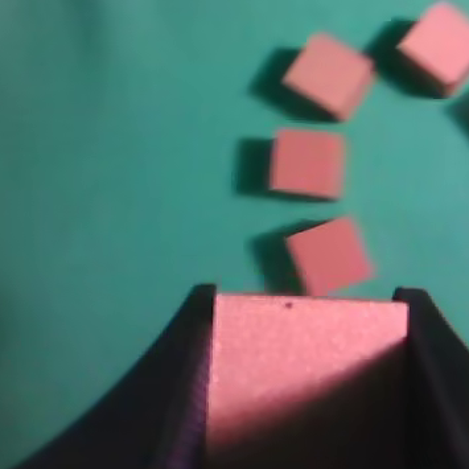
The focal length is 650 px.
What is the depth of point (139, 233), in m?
0.340
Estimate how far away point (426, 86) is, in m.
0.338
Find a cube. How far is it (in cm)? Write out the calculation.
Location: (330, 75)
Endpoints: (313, 102), (349, 48)
Size in pixels = √((349 - 313)² + (102 - 48)²) = 65 px
Real size ≈ 3.4 cm
Depth = focal length × real size / size in pixels = 650 × 3.4 / 65 = 34.0 cm
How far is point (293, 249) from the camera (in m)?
0.312
